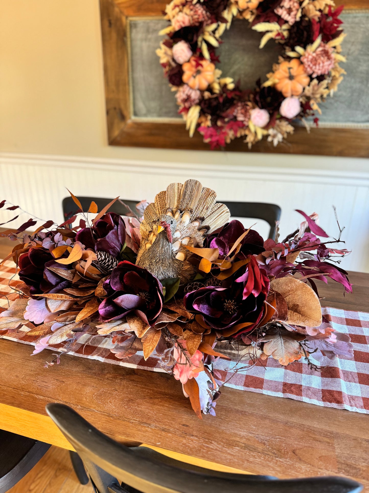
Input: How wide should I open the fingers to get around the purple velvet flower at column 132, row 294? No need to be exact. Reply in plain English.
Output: About 4 in across.
